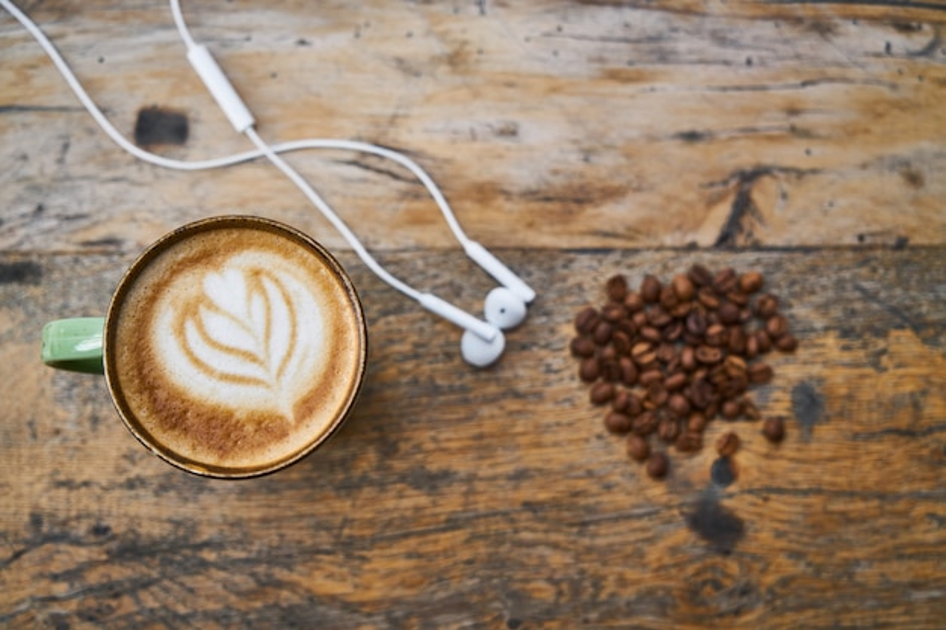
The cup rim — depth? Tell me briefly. That's 444mm.
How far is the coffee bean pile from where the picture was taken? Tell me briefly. Approximately 508mm.
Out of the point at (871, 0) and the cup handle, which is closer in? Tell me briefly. The cup handle, I think.
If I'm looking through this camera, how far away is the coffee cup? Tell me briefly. It's roughly 443mm from the lens.
